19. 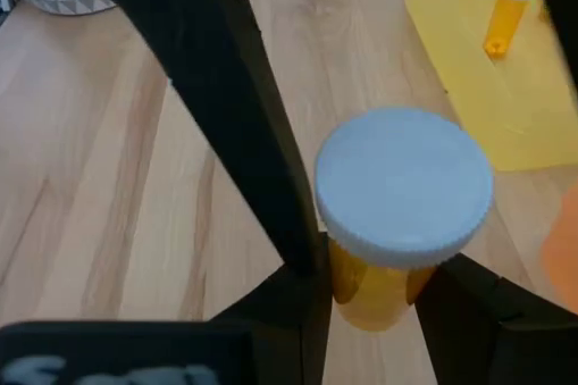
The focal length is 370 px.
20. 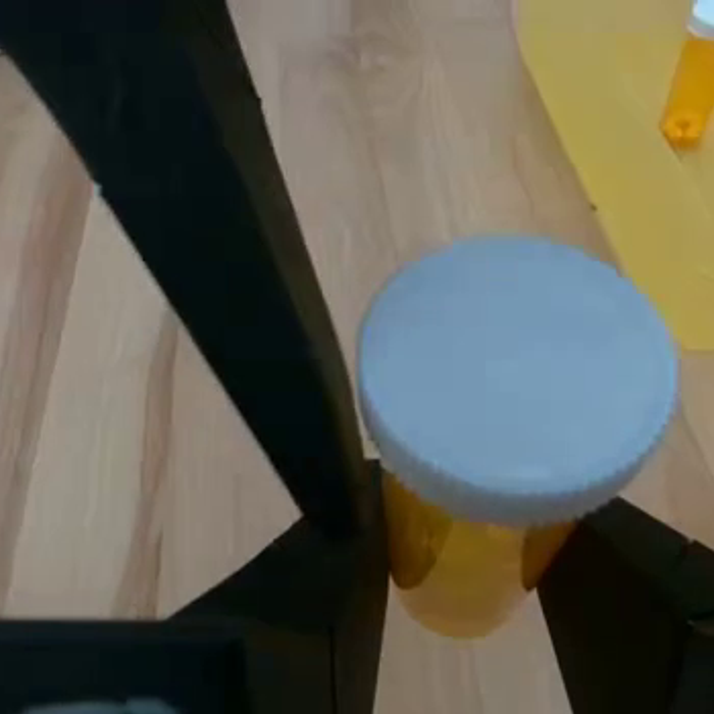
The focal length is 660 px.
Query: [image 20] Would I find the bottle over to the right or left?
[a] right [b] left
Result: a
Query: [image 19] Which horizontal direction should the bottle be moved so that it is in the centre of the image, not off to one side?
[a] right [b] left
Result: b
